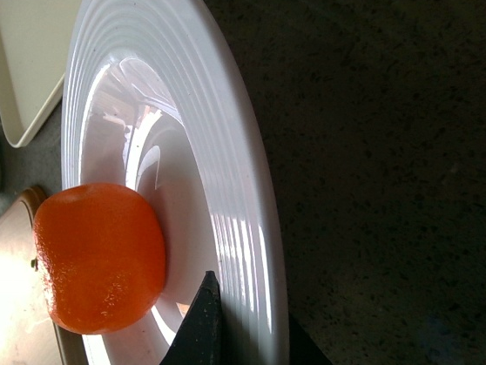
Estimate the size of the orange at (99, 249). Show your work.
Physical span ≈ 6.3 cm
Edges: (83, 185), (119, 328)
Span in pixels = √((119 - 83)² + (328 - 185)²) = 147 px
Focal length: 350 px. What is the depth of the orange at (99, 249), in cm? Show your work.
Depth = focal length × physical span / span in pixels = 350 × 6.3 / 147 = 15.0 cm
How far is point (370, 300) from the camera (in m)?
0.116
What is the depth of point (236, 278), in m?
0.072
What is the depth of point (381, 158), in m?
0.110
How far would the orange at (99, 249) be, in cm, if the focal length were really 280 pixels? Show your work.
Depth = focal length × physical span / span in pixels = 280 × 6.3 / 147 = 12.0 cm
